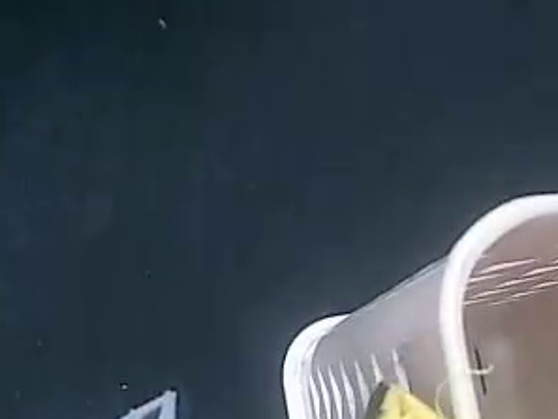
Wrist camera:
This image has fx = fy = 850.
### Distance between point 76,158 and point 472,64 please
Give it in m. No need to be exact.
roughly 0.13 m

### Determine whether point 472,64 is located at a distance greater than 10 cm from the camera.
yes

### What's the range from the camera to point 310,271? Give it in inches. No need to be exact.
roughly 11 in

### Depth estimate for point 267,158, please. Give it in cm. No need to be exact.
roughly 28 cm

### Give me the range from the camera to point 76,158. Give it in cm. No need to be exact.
roughly 27 cm

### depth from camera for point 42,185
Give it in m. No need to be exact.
roughly 0.27 m

